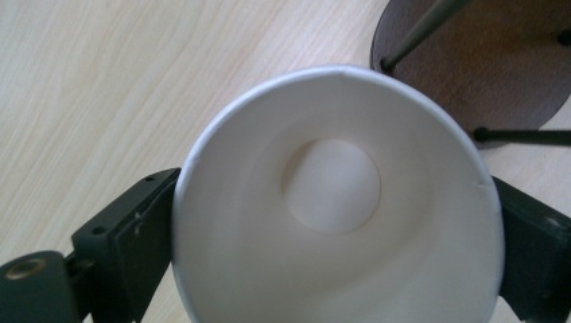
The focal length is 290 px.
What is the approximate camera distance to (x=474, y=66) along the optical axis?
0.16 m

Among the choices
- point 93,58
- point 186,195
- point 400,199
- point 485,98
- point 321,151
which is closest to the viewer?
point 186,195

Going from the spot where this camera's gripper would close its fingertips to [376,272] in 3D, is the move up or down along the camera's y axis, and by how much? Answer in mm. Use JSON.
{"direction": "down", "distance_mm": 28}

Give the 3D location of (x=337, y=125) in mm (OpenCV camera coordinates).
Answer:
(18, -13, 105)

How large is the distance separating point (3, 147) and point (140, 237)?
22.6 cm

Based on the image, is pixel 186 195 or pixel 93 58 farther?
pixel 93 58

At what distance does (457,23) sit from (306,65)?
8.6 centimetres

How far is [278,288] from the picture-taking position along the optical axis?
0.310ft

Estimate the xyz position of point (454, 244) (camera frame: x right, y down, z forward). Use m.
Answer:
(0.043, 0.021, 0.073)

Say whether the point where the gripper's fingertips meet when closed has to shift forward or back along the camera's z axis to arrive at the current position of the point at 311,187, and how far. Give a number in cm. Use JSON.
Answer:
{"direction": "forward", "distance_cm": 1.9}

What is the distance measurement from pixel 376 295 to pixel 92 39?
0.23m

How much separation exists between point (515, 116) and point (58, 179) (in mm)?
293

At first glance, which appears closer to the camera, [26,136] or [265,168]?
[265,168]

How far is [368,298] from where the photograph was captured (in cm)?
8.9

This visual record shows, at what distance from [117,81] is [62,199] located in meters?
0.09

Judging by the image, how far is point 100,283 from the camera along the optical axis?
0.06 metres

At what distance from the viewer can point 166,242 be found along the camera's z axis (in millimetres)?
74

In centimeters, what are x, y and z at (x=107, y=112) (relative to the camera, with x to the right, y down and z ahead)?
(-12.1, -3.4, 19.7)

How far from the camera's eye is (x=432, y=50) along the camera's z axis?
16.1 centimetres

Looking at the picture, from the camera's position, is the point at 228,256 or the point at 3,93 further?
the point at 3,93

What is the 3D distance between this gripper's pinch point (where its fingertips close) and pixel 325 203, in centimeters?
2.3

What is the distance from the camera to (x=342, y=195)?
12.9 cm

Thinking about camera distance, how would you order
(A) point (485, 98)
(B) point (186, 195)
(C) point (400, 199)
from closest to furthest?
(B) point (186, 195), (C) point (400, 199), (A) point (485, 98)

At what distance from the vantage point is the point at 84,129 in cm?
20.0

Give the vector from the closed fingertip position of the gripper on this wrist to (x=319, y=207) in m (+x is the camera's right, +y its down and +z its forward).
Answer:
(0.006, 0.013, 0.019)

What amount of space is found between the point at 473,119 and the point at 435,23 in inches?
3.38

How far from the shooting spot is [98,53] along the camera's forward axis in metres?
0.19
